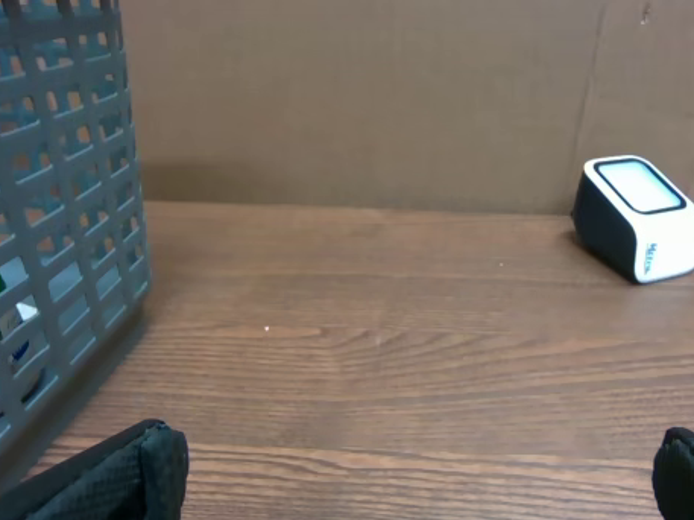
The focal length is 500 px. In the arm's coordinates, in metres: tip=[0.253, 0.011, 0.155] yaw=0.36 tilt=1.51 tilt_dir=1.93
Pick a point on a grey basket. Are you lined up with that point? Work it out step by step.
Grey basket: at (31, 126)
Spot straight below the gripper: below the picture
Offset right in the picture: about -0.188 m
Offset up in the picture: about 0.174 m
Picture right, in the arm's axes = (cos(yaw), sin(yaw)) = (cos(0.36), sin(0.36)) = (0.936, 0.352)
Picture up, in the arm's axes = (-sin(yaw), cos(yaw)) = (-0.352, 0.936)
Move = offset right * picture right + offset up * picture up = -0.188 * (0.936, 0.352) + 0.174 * (-0.352, 0.936) = (-0.237, 0.097) m
Target = tip + move = (0.253, 0.011) + (-0.237, 0.097) = (0.016, 0.108) m
Length of the move = sqrt((-0.237)^2 + 0.097^2) = 0.256 m
Lined up (within 0.02 m)? 0.256 >= 0.02, so no
